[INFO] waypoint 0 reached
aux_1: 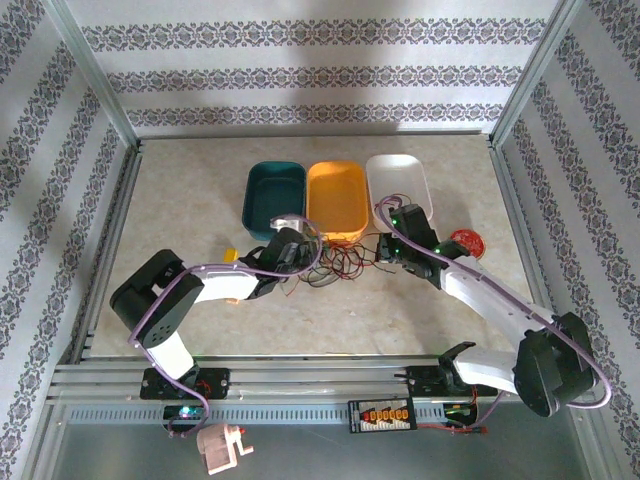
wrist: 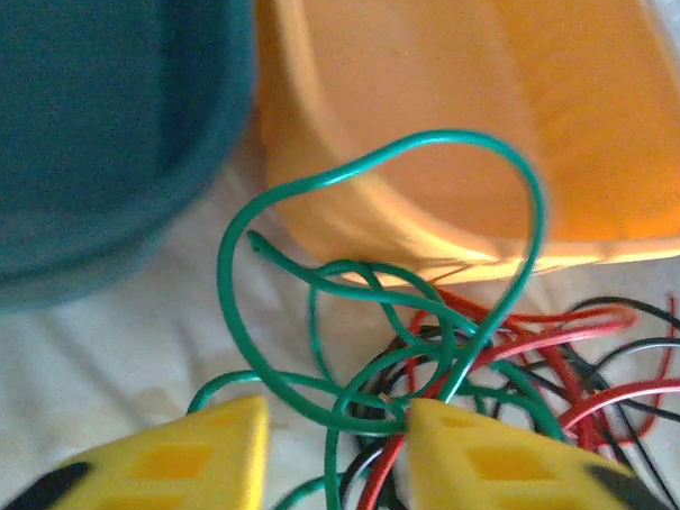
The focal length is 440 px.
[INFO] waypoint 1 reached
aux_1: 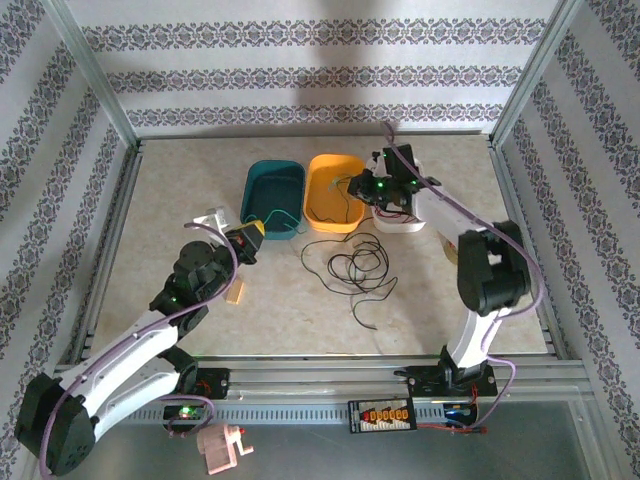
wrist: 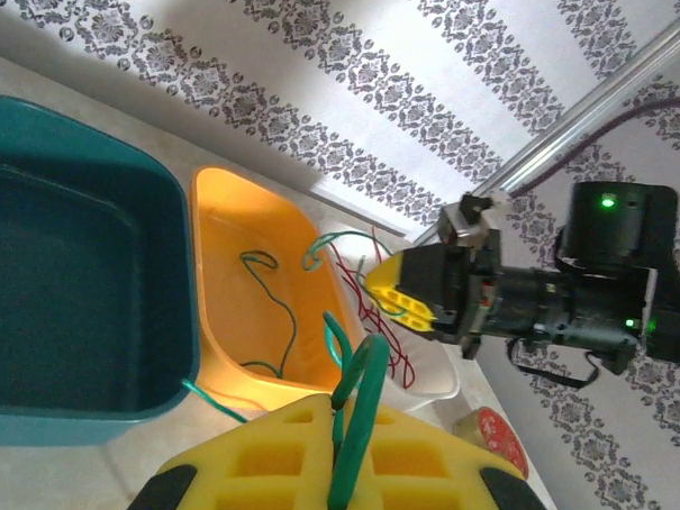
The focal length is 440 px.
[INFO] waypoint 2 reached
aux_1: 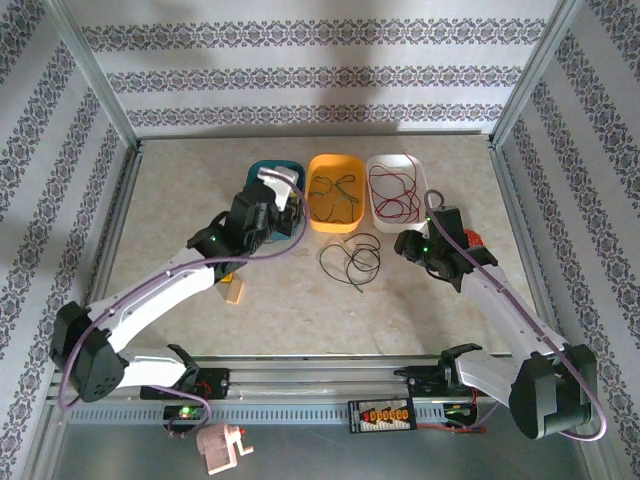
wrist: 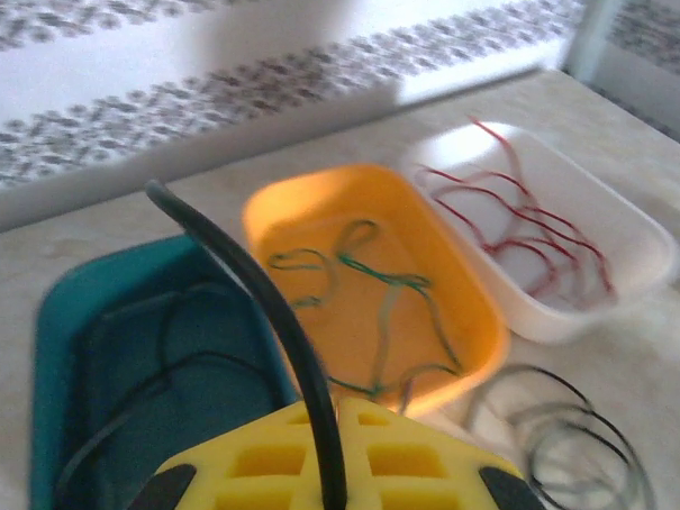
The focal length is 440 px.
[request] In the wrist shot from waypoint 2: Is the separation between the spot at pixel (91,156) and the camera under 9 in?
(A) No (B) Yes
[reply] (A) No
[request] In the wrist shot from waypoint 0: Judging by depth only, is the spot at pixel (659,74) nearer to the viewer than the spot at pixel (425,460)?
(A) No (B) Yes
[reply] (A) No
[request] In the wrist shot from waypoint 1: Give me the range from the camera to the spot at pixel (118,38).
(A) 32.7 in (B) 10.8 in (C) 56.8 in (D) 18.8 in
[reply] (D) 18.8 in
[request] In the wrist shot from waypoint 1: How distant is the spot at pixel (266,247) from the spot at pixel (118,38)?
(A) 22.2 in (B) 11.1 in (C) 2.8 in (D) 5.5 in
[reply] (B) 11.1 in
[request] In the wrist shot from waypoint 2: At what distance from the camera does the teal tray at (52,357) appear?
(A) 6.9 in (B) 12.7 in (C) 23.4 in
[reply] (B) 12.7 in
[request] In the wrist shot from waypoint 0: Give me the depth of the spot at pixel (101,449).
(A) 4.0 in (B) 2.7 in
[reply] (B) 2.7 in
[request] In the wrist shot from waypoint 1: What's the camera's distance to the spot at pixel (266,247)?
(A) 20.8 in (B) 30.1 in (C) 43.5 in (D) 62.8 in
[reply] (A) 20.8 in
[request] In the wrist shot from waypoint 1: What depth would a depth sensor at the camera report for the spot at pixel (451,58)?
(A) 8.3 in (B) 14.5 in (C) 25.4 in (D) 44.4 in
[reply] (C) 25.4 in
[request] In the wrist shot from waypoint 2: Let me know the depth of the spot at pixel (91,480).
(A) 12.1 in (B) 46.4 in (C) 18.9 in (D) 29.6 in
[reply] (A) 12.1 in
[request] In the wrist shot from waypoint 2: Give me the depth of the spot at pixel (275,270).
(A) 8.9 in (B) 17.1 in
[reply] (B) 17.1 in
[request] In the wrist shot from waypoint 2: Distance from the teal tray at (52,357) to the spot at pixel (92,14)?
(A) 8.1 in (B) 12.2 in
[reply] (B) 12.2 in
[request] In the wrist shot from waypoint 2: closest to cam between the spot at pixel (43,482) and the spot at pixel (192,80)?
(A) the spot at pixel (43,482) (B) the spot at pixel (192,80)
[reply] (A) the spot at pixel (43,482)
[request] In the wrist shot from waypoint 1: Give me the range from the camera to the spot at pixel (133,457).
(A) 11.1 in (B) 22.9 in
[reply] (A) 11.1 in
